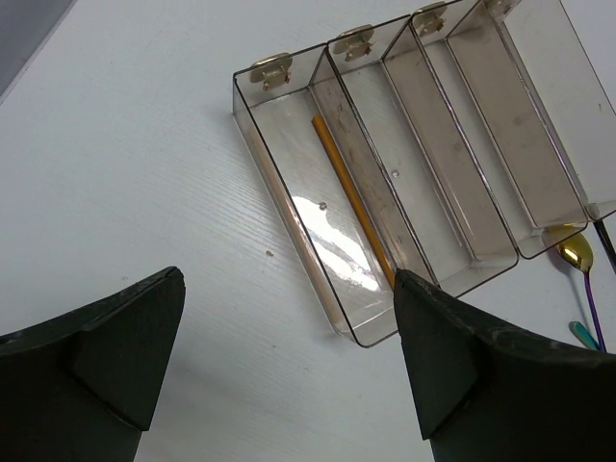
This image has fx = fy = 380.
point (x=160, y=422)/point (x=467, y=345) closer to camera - Point (x=467, y=345).
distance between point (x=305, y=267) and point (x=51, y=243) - 20.9 centimetres.
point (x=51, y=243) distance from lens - 30.2 centimetres.
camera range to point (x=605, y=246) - 39.9 centimetres.
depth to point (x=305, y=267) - 33.6 centimetres.
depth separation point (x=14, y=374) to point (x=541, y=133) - 27.3 centimetres.
